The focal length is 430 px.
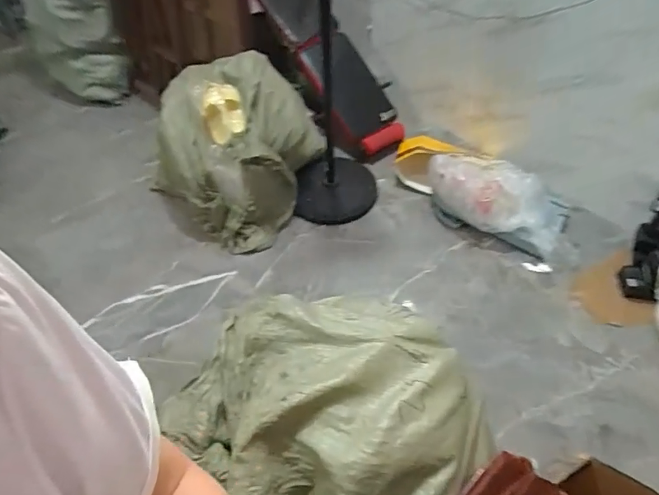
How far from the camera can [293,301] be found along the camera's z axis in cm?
94.7

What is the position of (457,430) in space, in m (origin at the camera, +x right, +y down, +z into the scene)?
(0.245, 0.349, 0.817)

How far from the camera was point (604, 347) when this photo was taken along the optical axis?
1480 millimetres

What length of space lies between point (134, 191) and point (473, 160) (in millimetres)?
1548

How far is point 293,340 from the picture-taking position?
0.91 meters

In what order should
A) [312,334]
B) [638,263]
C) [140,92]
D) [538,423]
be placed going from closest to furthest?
[312,334] → [538,423] → [638,263] → [140,92]

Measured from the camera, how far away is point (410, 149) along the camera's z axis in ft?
6.33

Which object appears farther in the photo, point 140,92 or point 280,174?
point 140,92

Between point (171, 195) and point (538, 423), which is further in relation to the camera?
point (171, 195)

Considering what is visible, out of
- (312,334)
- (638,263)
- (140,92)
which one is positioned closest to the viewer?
(312,334)

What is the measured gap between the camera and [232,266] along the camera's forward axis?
170.7 cm

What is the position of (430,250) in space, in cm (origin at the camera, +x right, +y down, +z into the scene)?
(41.0, 1.1, 174.8)

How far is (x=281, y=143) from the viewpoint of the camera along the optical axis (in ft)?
5.35

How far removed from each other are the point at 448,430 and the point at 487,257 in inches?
39.73

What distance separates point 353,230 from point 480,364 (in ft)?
2.31

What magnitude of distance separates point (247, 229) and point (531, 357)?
1141 mm

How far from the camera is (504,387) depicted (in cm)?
135.1

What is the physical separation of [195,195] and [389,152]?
916mm

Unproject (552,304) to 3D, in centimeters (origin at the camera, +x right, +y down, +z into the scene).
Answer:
(82.3, 20.9, 158.3)

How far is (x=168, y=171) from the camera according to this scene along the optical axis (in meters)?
1.76

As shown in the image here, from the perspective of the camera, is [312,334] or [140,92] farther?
[140,92]

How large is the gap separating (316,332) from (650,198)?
1.39 m

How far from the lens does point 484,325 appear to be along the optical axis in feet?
4.89
